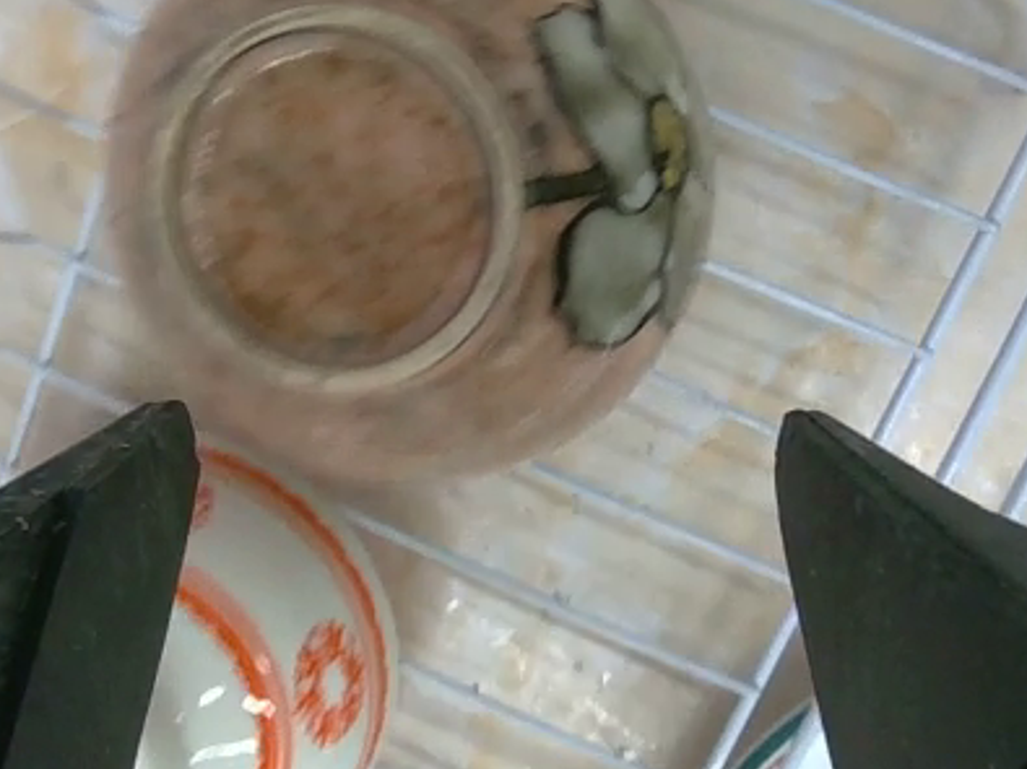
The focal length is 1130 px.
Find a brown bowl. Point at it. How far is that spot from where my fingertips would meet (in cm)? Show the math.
Where the fingertips would meet: at (476, 442), depth: about 14.9 cm
Brown bowl: at (409, 206), depth: about 19.0 cm
Ahead = object depth - fingertip depth = 19.0 - 14.9 = 4.1 cm
Right of the fingertips: about -1.1 cm
Down from the fingertips: about -3.4 cm
Straight-line distance = sqrt(ahead^2 + right^2 + down^2) = sqrt(4.1^2 + (-1.1)^2 + (-3.4)^2) = 5.4 cm
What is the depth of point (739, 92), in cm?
26.4
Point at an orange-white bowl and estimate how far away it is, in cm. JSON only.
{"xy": [253, 700], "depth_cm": 23.4}
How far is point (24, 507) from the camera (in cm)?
10.4
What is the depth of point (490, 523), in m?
0.293
